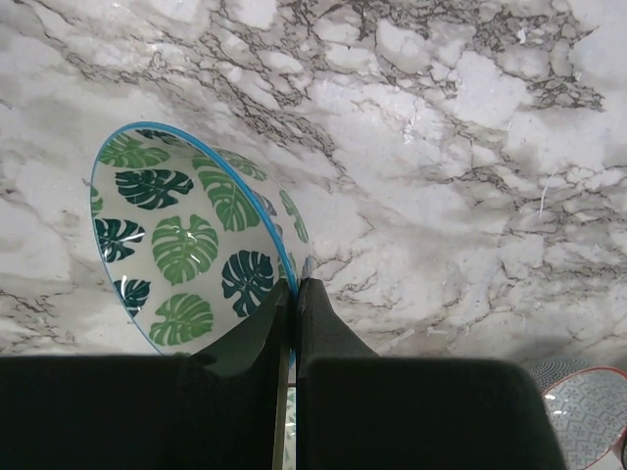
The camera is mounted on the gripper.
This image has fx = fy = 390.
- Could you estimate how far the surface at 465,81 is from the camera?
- approximately 25.2 cm
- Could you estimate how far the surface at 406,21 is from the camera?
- approximately 23.1 cm
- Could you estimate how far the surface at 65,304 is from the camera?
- approximately 24.6 cm
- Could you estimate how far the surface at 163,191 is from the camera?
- approximately 18.4 cm
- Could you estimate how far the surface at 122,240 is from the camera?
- approximately 19.1 cm
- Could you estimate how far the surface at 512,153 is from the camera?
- approximately 27.7 cm
